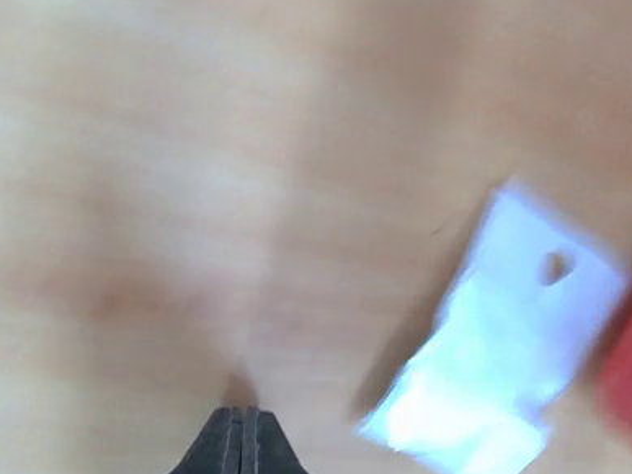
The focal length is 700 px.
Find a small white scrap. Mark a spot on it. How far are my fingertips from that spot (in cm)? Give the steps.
Where the fingertips would meet: at (211, 427), depth ~ 14.9 cm
Small white scrap: at (538, 288), depth ~ 16.5 cm
Ahead = object depth - fingertip depth = 16.5 - 14.9 = 1.6 cm
Right of the fingertips ~ 7.6 cm
Down from the fingertips ~ -3.1 cm
Total distance = sqrt(ahead**2 + right**2 + down**2) = sqrt(1.6**2 + 7.6**2 + (-3.1)**2) = 8.4 cm
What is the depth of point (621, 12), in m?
0.149
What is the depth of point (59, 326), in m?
0.133
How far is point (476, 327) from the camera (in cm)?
16.3
